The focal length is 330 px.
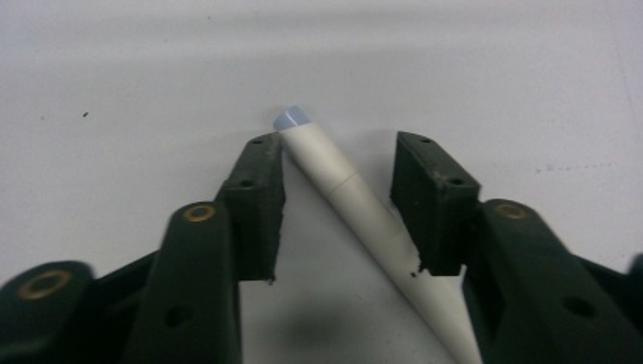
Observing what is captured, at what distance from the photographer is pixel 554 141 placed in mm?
112

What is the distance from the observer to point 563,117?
0.113m

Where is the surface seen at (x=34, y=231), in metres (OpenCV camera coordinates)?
(-0.091, 0.015, 0.103)

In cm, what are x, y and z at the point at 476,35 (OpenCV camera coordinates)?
(5.5, -5.2, 11.5)

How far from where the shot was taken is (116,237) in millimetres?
104

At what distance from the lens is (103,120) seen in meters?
0.108

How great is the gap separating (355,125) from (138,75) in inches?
2.95

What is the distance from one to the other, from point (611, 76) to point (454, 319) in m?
0.103

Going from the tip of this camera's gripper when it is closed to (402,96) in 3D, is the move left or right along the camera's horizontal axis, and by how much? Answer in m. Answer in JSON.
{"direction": "right", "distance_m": 0.023}

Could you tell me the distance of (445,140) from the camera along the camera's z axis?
0.363ft

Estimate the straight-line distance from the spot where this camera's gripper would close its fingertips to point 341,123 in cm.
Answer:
1.5

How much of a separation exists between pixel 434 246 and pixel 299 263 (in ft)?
0.152

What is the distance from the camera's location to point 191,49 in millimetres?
112

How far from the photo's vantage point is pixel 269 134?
0.100 metres

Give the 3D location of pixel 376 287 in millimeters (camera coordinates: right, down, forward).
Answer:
(17, 33, 104)

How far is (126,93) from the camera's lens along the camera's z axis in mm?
109

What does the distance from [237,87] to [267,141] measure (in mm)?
31

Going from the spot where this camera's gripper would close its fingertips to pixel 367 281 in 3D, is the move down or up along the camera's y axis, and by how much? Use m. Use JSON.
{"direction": "down", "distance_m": 0.036}

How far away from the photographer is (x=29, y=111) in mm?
108

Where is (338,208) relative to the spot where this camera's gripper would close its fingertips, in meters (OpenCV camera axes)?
(0.001, 0.013, -0.005)

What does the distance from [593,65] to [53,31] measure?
187 mm
